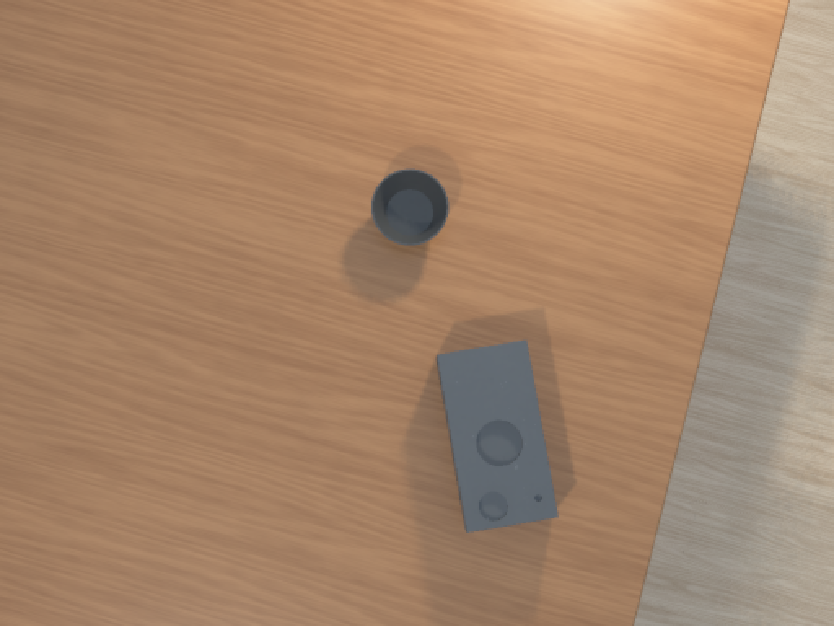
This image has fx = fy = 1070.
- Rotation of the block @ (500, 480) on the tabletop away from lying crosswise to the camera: 80°
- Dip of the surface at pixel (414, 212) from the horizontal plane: 0°
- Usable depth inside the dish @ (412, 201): 2.3 centimeters
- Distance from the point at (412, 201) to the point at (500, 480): 24.6 centimeters
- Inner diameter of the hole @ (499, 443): 3.7 centimeters
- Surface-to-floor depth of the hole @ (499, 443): 0.5 centimeters
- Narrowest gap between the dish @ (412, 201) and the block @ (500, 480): 9.3 centimeters
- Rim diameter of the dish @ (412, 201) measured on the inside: 6.1 centimeters
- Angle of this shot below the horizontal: 84°
